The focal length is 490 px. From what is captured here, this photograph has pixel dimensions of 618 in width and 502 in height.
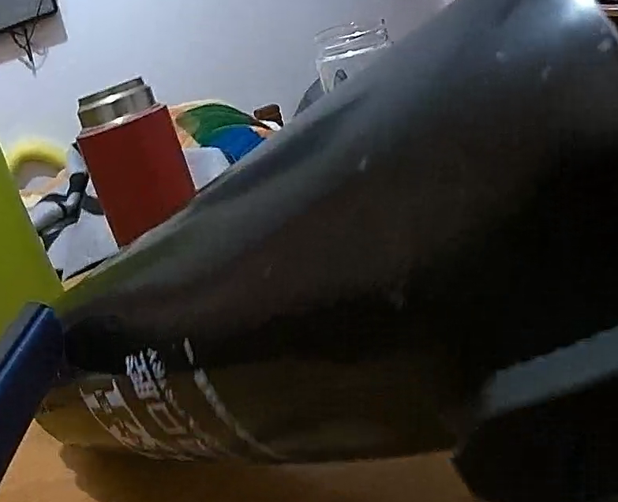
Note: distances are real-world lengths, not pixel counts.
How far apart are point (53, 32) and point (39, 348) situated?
1.759m

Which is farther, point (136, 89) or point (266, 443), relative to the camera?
point (136, 89)

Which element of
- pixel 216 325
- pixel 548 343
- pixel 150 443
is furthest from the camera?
pixel 150 443

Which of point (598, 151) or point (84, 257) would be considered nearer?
point (598, 151)

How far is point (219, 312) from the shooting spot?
7.2 centimetres

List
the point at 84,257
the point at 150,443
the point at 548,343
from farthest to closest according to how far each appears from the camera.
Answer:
the point at 84,257 > the point at 150,443 > the point at 548,343

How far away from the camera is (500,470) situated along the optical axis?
41 mm

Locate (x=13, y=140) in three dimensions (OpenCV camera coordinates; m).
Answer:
(-1.066, -0.371, 1.482)

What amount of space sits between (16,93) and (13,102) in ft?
0.108

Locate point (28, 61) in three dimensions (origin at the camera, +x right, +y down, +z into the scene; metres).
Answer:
(-0.996, -0.647, 1.415)

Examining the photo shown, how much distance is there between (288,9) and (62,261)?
1.736m

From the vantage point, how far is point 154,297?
85 mm

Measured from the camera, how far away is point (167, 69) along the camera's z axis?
5.565 ft

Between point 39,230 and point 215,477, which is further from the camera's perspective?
point 39,230

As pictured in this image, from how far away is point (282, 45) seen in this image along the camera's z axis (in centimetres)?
190.5

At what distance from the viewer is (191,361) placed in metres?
0.079

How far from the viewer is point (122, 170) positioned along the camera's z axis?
0.260m

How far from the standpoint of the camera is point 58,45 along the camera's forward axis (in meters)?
1.452

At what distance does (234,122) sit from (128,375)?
3.015ft

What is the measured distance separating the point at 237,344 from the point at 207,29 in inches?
75.02

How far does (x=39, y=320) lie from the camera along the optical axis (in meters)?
0.102

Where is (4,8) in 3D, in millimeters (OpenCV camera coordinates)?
(-1028, -793, 1249)
